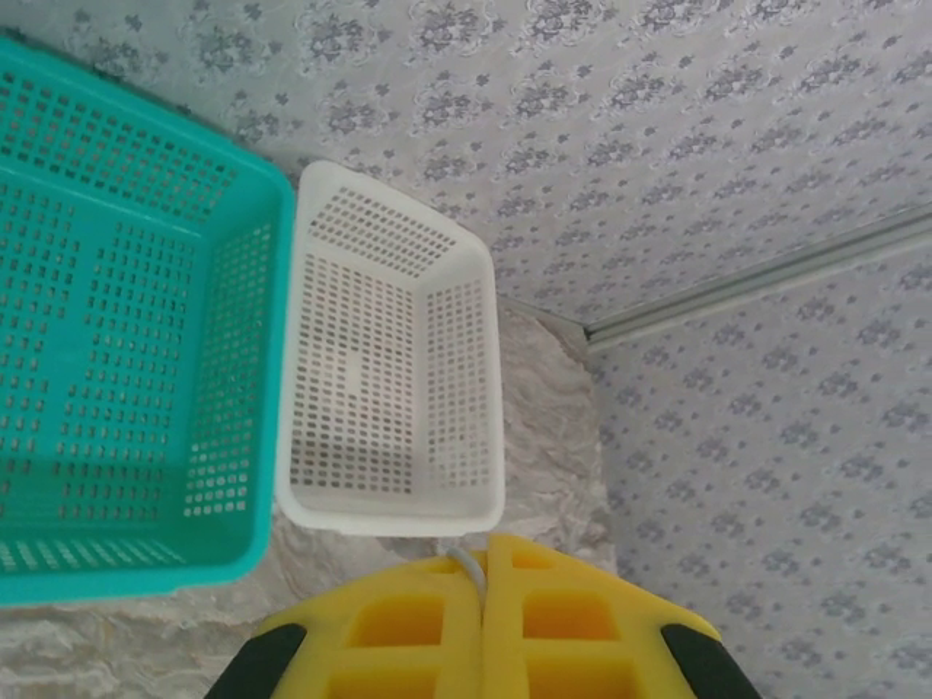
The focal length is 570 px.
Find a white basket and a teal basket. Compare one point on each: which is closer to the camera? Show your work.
White basket: at (393, 440), depth ≈ 65.2 cm
Teal basket: at (147, 229), depth ≈ 51.7 cm
Comparison: 51.7 < 65.2
Closer to the camera: teal basket
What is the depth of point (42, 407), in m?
0.426
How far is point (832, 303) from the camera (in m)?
0.822
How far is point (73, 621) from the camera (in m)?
0.407
